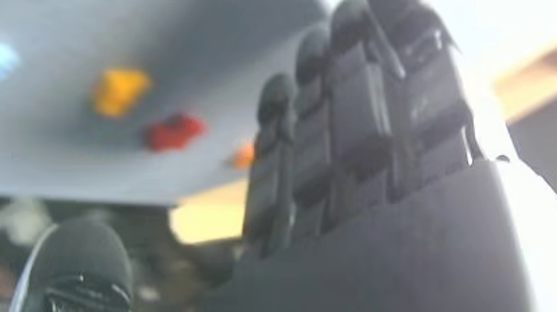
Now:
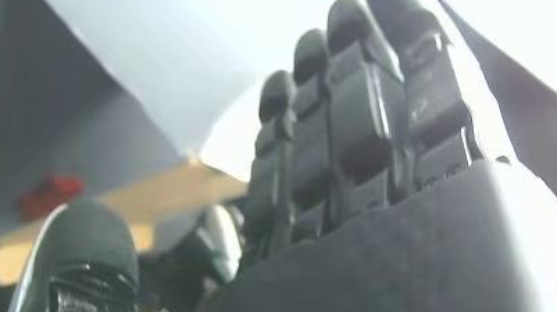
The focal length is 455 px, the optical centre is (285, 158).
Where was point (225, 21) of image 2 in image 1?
[481, 10]
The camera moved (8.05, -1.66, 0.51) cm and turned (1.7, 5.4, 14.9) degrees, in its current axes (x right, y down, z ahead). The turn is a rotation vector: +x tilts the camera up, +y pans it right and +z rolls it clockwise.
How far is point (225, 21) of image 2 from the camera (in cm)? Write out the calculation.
In image 1: (481, 10)
Lens distortion: small
With the camera's turn undone = (481, 10) rotated by (-1.7, -5.4, -14.9) degrees = (390, -9)
Disparity in x = 390 − 225 = 165 px
Pixels from centre = 390 − 285 = 105 px
Depth = (focal length × move right − pixels from centre × move ahead) / disparity = (455 × 8.05 − 105 × 0.51) / 165 = (3662.75 − 53.55) / 165 = 3609.2 / 165 = 21.9 cm
